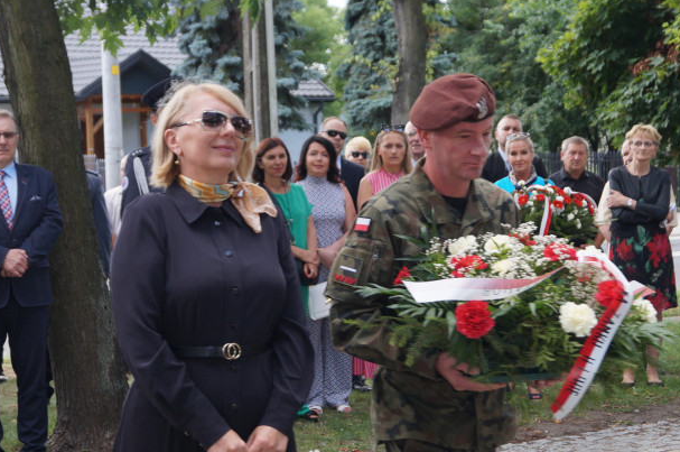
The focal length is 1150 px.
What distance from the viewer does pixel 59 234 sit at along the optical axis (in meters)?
7.68

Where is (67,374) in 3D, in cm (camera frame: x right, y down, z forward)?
(-191, 104, 804)

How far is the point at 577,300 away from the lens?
146 inches

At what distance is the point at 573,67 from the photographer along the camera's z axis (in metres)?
16.0

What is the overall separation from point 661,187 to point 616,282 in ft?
22.8

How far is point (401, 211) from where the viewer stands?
4.02 metres

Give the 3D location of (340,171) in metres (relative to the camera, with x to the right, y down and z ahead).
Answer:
(0.00, -0.48, 10.10)

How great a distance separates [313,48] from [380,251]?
47.0 m

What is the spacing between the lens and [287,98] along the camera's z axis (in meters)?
34.6

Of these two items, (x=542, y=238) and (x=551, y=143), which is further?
(x=551, y=143)

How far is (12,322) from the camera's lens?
755 cm

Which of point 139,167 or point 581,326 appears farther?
point 139,167

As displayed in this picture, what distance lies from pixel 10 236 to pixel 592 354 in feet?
15.9

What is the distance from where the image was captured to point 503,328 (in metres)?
3.67

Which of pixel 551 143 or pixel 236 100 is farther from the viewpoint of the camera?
pixel 551 143

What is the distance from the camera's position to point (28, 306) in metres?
7.47

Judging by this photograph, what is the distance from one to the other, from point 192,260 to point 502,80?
44958 mm

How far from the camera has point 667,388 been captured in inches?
402

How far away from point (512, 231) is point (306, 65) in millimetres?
32027

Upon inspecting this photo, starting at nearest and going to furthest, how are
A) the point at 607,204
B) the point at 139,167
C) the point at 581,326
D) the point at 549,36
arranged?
the point at 581,326 < the point at 139,167 < the point at 607,204 < the point at 549,36

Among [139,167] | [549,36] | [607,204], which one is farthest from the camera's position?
[549,36]

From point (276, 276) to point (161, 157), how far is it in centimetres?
56

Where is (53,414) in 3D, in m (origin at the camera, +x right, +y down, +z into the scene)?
(-2.34, 1.54, 9.36)
